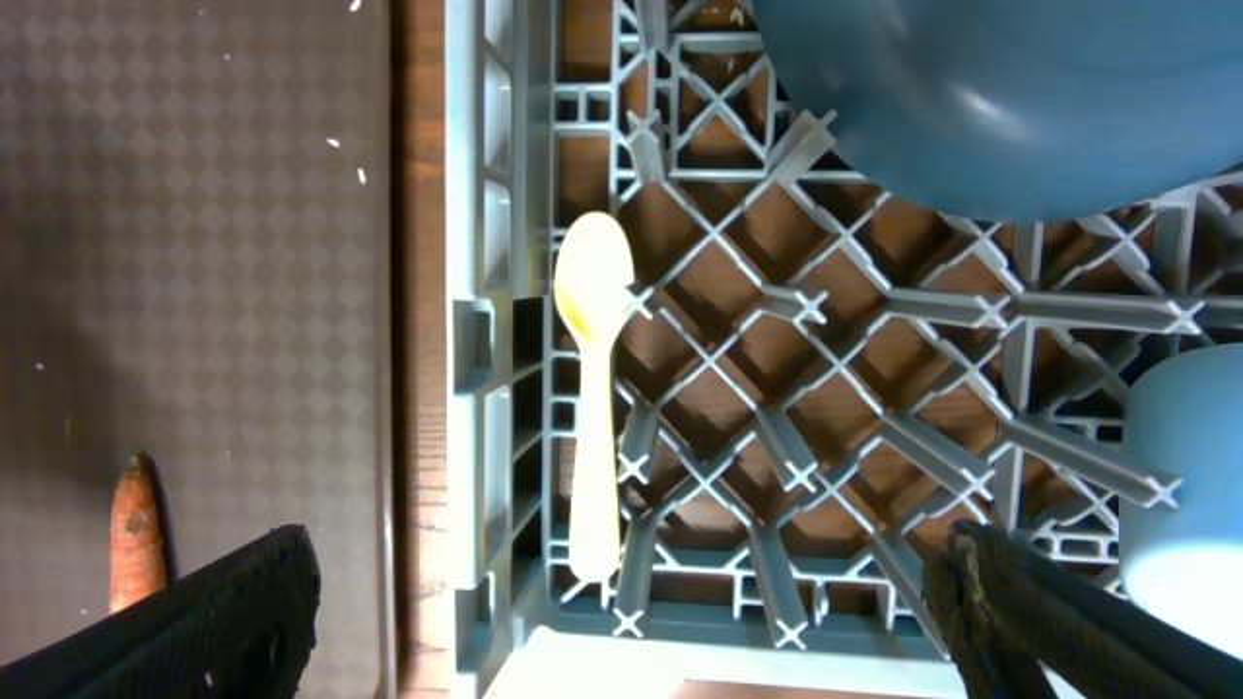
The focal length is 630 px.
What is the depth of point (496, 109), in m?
0.213
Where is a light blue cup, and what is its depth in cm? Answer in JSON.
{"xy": [1179, 542], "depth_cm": 18.0}
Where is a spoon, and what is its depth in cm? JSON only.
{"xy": [593, 274], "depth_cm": 25.7}
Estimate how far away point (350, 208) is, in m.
0.294
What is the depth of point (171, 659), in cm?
6.6
